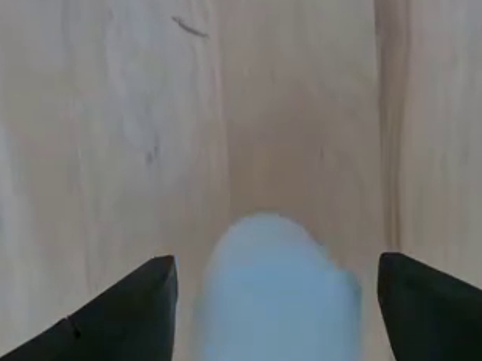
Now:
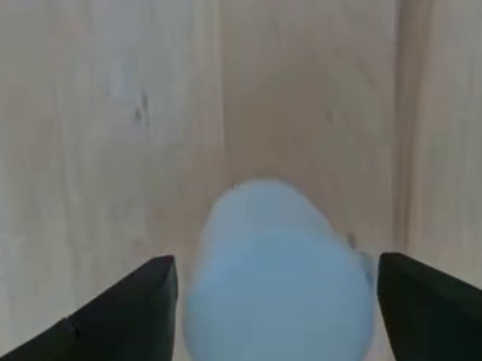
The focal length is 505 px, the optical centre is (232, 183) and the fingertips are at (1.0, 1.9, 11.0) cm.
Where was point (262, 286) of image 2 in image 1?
[262, 302]
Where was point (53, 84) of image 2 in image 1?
[74, 132]
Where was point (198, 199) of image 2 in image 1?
[205, 234]
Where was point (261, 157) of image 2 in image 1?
[262, 194]
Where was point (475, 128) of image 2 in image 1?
[454, 159]
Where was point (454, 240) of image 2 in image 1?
[443, 258]
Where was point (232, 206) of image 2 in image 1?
[236, 236]
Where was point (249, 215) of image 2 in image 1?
[251, 241]
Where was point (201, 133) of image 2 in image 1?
[207, 173]
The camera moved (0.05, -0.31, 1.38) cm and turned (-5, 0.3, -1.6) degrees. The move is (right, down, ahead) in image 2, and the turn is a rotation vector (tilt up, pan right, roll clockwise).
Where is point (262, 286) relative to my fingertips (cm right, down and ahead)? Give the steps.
Match in image 1: (262, 302)
Lens distortion: small
With the camera's turn undone = (262, 302) rotated by (5, -0.3, 1.6) degrees = (256, 257)
Shift in y = 257 - 286 = -29 px
Pixels from centre = 257 - 183 = 74 px
Depth = (focal length × move down - pixels from centre × move ahead) / shift = (505 × (-0.31) - 74 × 1.38) / (-29) = (-156.55 - 102.12) / (-29) = -258.67 / (-29) = 8.9 cm
Right of the camera = (x - centre x) × depth / focal length = (262 - 232) × 8.9 / 505 = 0.5 cm
Down from the camera = (y - centre y) × depth / focal length = (286 - 183) × 8.9 / 505 = 1.8 cm
From the fingertips = (right, down, depth) - fingertips = (0.5, 1.8, 8.9) - (1.0, 1.9, 11.0) = (-0.5, -0.1, -2.1) cm
Would closing now pinch that exact spot? yes
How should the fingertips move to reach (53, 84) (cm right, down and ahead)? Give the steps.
Match in image 1: (74, 132)
Lens distortion: small
With the camera's turn undone = (74, 132) rotated by (5, -0.3, 1.6) degrees = (71, 82)
Shift in x = 71 - 53 = 18 px
Pixels from centre = 71 - 232 = -161 px
Depth = (focal length × move right - pixels from centre × move ahead) / shift = (505 × 0.05 - (-161) × 1.38) / 18 = (25.25 - (-222.18)) / 18 = 247.43 / 18 = 13.7 cm
Right of the camera = (x - centre x) × depth / focal length = (53 - 232) × 13.7 / 505 = -4.9 cm
Down from the camera = (y - centre y) × depth / focal length = (84 - 183) × 13.7 / 505 = -2.7 cm
From the fingertips = (right, down, depth) - fingertips = (-4.9, -2.7, 13.7) - (1.0, 1.9, 11.0) = (-5.9, -4.6, 2.7) cm
Would closing now pinch that exact spot? no
